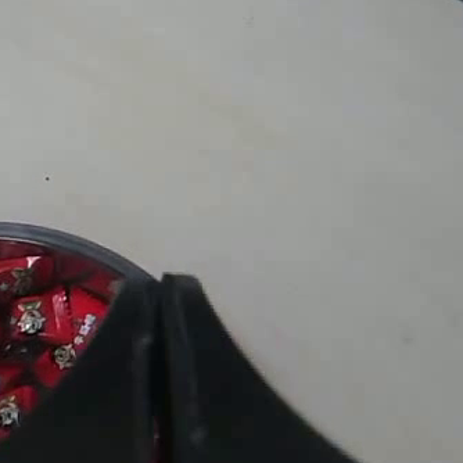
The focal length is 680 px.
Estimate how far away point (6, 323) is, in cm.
30.5
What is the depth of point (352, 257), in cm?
35.2
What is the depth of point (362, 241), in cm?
35.6
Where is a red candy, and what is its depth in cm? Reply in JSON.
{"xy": [40, 316], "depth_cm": 30.6}
